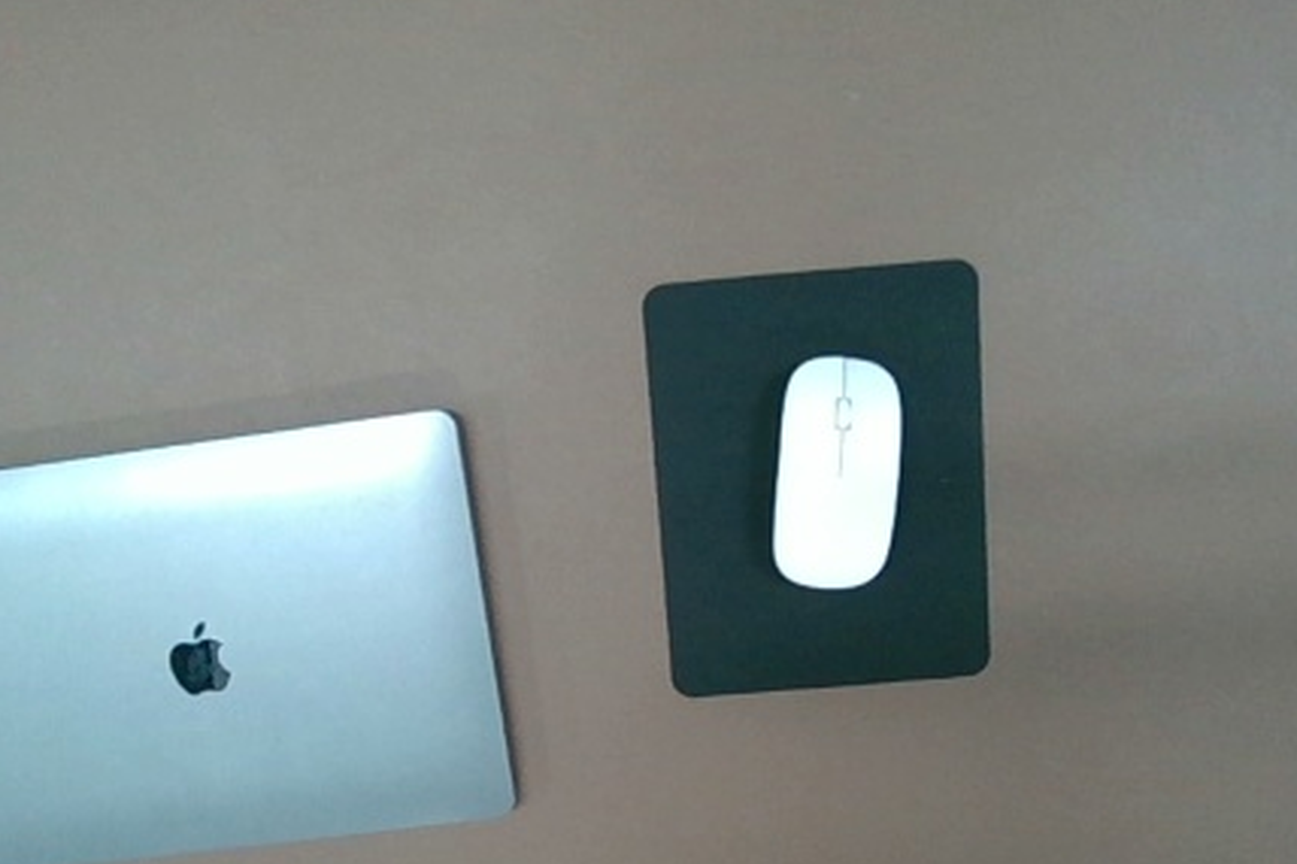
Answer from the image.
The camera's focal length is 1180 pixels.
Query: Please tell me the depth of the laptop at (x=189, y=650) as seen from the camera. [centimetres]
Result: 60.6
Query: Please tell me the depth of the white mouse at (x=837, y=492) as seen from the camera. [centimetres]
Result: 56.7
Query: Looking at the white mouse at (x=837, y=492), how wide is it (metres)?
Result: 0.057
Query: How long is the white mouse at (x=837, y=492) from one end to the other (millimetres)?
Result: 111
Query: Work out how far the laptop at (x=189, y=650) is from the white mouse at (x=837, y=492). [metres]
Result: 0.339
